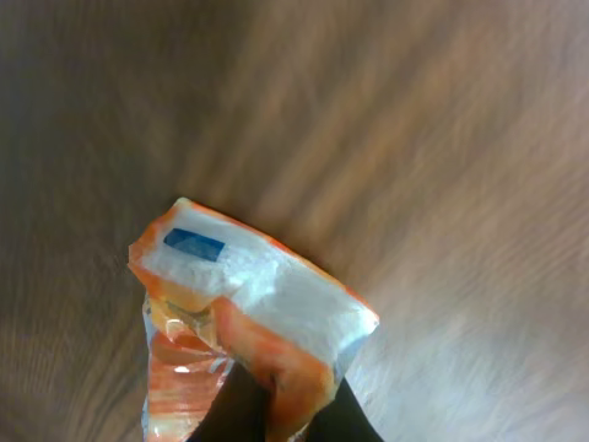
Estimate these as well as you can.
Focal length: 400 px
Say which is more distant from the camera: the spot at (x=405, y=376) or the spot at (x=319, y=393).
the spot at (x=405, y=376)
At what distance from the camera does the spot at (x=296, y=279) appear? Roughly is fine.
9 centimetres
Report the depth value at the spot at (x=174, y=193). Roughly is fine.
10 centimetres
